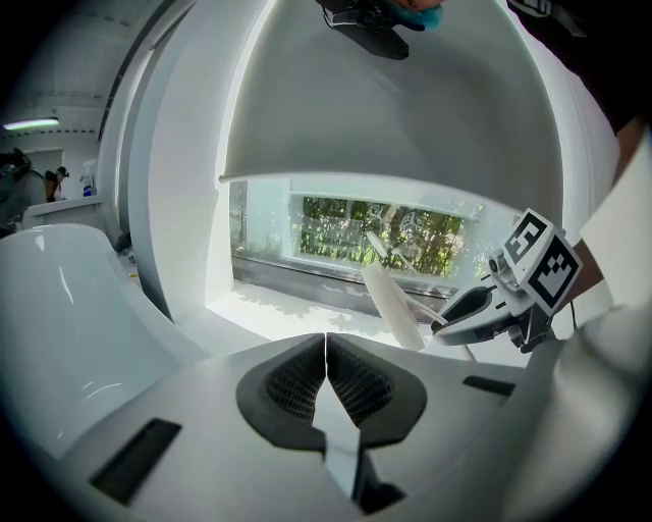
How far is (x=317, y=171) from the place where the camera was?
0.803 ft

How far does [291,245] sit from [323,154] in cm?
55.5

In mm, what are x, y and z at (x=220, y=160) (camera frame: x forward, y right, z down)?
(295, -263, -247)

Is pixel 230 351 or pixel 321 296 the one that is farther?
pixel 321 296

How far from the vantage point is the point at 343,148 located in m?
0.23

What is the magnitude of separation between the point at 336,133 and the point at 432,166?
17.2cm

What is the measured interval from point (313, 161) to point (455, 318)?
1.129ft

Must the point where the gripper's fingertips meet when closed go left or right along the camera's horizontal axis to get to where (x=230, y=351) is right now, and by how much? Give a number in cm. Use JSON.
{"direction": "left", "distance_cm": 18.7}

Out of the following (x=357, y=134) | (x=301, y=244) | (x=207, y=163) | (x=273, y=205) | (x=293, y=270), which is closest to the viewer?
(x=357, y=134)

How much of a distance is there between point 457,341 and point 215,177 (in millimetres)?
555

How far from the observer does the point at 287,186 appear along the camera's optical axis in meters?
0.62

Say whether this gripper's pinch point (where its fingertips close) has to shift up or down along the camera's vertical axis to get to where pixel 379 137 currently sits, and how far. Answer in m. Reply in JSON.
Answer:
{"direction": "up", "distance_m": 0.259}

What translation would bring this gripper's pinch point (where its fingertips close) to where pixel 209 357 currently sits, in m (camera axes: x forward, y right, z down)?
(0.097, -0.218, 0.120)

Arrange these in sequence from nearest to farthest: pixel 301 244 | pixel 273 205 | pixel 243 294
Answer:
pixel 243 294 → pixel 273 205 → pixel 301 244

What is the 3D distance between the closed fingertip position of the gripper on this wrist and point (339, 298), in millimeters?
301

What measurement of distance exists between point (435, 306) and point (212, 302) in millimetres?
619

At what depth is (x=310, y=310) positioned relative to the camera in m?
0.40

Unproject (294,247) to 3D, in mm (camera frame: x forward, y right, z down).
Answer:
(785, -168, -68)

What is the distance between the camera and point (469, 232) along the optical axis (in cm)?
51.1

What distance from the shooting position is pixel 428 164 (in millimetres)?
197

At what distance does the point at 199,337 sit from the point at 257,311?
151 mm

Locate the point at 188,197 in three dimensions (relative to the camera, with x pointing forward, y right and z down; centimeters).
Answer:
(25.5, -30.3, -13.9)

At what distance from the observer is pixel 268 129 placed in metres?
0.26

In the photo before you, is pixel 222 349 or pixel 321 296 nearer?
pixel 222 349

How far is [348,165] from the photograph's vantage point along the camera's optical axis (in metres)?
0.23

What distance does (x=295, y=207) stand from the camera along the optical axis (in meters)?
0.72
